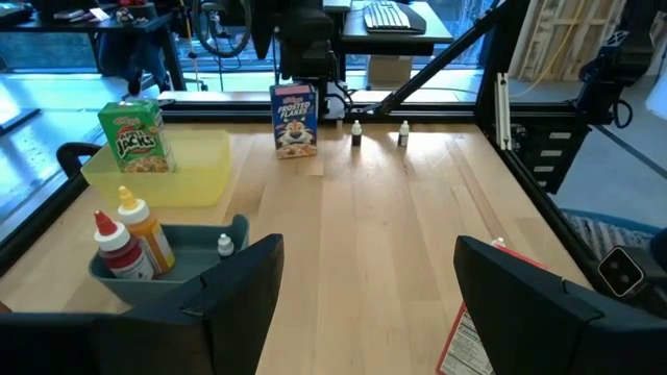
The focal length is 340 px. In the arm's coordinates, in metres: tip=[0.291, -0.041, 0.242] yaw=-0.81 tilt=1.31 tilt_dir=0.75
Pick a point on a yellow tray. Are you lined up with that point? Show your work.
Yellow tray: pixel (198, 172)
Spot straight below the gripper: below the image
Error right in the image ≈ -0.203 m
Error up in the image ≈ 0.331 m
Image right, in the arm's axes = (cos(yaw), sin(yaw)) = (cos(-0.81), sin(-0.81)) = (0.689, -0.724)
Image up, in the arm's axes = (-sin(yaw), cos(yaw)) = (0.724, 0.689)
Move = error right × image right + error up × image up = -0.203 × (0.689, -0.724) + 0.331 × (0.724, 0.689) = (0.100, 0.375) m
Target = tip + move = (0.291, -0.041) + (0.100, 0.375) = (0.391, 0.334) m
Length of the move = √(0.100² + 0.375²) = 0.388 m
Lined up (within 0.02 m)? 0.388 ≥ 0.02, so no
